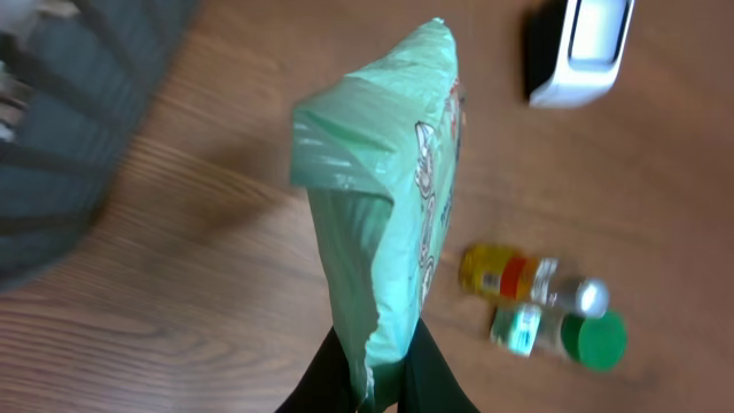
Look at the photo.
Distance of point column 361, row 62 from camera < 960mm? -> yes
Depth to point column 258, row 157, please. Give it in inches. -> ~14.9in
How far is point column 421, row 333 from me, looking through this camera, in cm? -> ~8.4cm
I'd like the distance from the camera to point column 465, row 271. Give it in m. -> ~0.430m
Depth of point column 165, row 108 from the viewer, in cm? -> ~35.5cm
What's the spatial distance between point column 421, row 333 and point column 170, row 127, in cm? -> ~35.5cm
